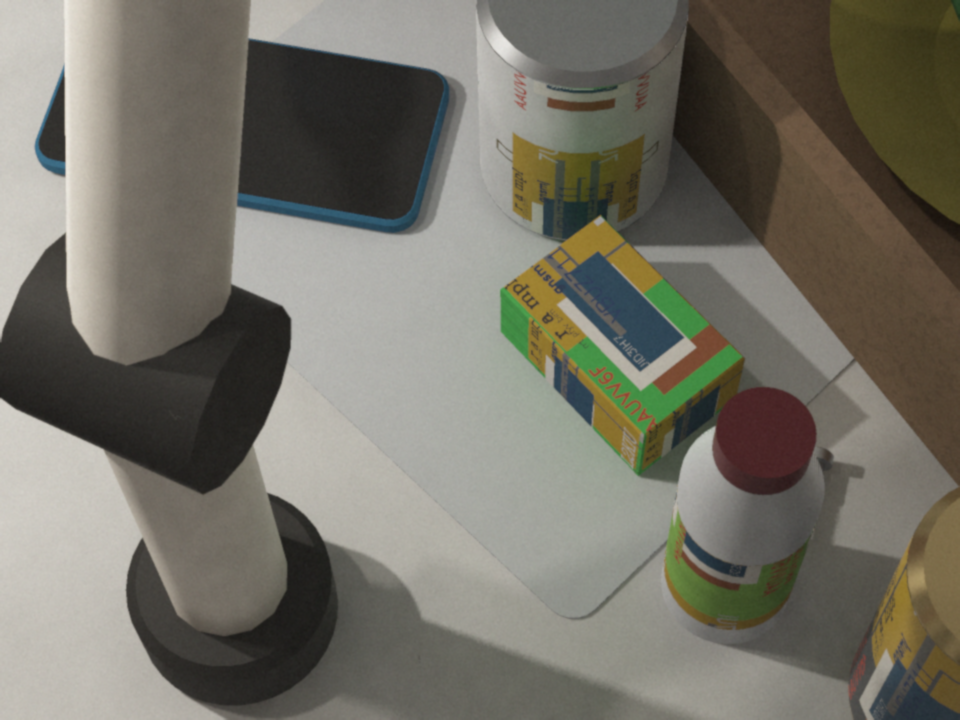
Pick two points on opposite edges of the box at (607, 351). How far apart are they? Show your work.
Actual span ≈ 5.7 cm
Opposite edges: (562, 395), (674, 288)
Span in pixels = √((674 - 562)² + (395 - 288)²) = 155 px
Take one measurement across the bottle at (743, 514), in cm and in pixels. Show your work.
Actual span ≈ 4.4 cm
Opposite edges: (675, 497), (812, 532)
Span in pixels = √((812 - 675)² + (532 - 497)²) = 141 px
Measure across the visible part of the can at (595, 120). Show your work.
Actual span ≈ 7.1 cm
Opposite edges: (479, 120), (673, 120)
Span in pixels = 673 - 479 = 194 px
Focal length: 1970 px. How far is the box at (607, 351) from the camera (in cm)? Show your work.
Distance from the camera = focal length · actual span / span in pixels = 1970 · 5.7 / 155 = 72.4 cm
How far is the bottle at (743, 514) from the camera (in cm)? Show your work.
Distance from the camera = focal length · actual span / span in pixels = 1970 · 4.4 / 141 = 61.5 cm
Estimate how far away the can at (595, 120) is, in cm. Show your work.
Distance from the camera = focal length · actual span / span in pixels = 1970 · 7.1 / 194 = 72.1 cm
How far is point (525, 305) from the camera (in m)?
0.712
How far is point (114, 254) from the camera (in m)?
0.470
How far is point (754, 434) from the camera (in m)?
0.586
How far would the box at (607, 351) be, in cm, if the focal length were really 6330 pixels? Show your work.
Distance from the camera = focal length · actual span / span in pixels = 6330 · 5.7 / 155 = 232.8 cm
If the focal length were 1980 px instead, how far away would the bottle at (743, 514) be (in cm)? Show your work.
Distance from the camera = focal length · actual span / span in pixels = 1980 · 4.4 / 141 = 61.8 cm
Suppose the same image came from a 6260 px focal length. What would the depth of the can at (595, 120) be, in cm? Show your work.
Distance from the camera = focal length · actual span / span in pixels = 6260 · 7.1 / 194 = 229.1 cm
